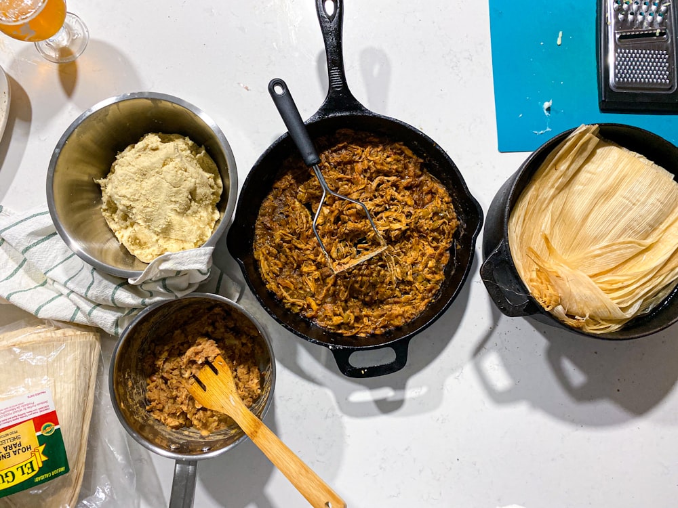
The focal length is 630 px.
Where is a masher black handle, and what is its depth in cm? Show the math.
Pixel: (293, 120)
Endpoints: (273, 78), (314, 164)
Size in pixels = sqrt((314 - 273)^2 + (164 - 78)^2) = 95 px
Real size: about 11.0 cm
Depth = focal length * real size / size in pixels = 630 * 11.0 / 95 = 72.9 cm
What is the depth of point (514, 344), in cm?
84.0
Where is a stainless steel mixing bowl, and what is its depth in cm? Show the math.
Pixel: (98, 158)
Endpoints: (56, 226), (200, 110)
Size in pixels = sqrt((200 - 56)^2 + (226 - 110)^2) = 185 px
Real size: about 21.9 cm
Depth = focal length * real size / size in pixels = 630 * 21.9 / 185 = 74.6 cm
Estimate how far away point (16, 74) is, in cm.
83.6
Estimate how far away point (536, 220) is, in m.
0.763
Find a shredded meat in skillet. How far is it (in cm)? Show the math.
Pixel: (392, 215)
Endpoints: (292, 310), (420, 160)
Size in pixels = sqrt((420 - 292)^2 + (310 - 160)^2) = 197 px
Real size: about 24.8 cm
Depth = focal length * real size / size in pixels = 630 * 24.8 / 197 = 79.3 cm
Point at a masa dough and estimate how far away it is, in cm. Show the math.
Pixel: (161, 195)
Endpoints: (131, 252), (191, 141)
Size in pixels = sqrt((191 - 131)^2 + (252 - 141)^2) = 126 px
Real size: about 14.9 cm
Depth = focal length * real size / size in pixels = 630 * 14.9 / 126 = 74.5 cm
